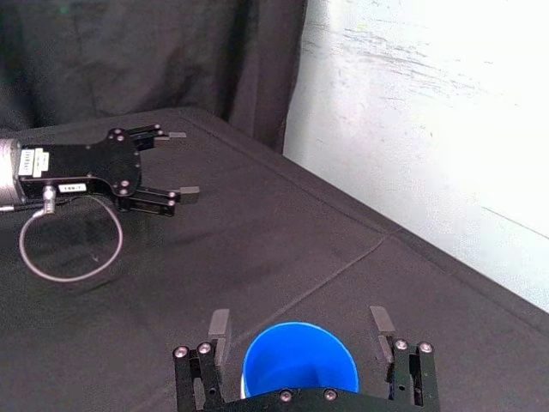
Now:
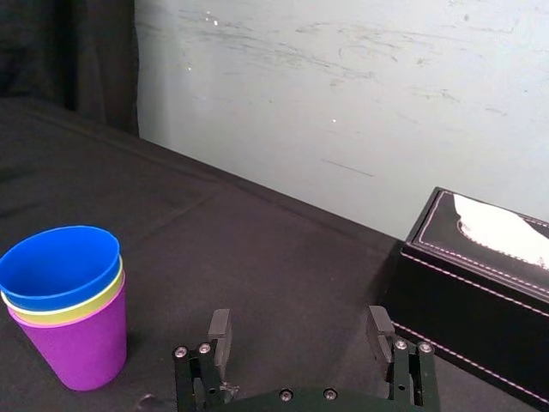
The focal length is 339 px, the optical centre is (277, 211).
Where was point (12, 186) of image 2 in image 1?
[190, 208]
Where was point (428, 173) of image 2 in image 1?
out of view
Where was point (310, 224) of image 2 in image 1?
[492, 307]
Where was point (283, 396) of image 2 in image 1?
on the gripper
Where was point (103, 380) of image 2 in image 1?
out of view
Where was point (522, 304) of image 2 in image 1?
out of view
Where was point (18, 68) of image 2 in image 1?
[193, 82]
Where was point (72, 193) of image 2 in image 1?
[240, 224]
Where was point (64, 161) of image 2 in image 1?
[230, 184]
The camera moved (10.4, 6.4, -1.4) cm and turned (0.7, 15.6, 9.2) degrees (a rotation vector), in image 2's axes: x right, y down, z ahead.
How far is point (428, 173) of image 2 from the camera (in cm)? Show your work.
In image 1: out of view, so can't triangulate
Estimated depth ≈ 62.2 cm
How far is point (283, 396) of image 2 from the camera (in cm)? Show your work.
In image 1: it moves with the camera, so can't triangulate
Estimated depth ≈ 11.8 cm
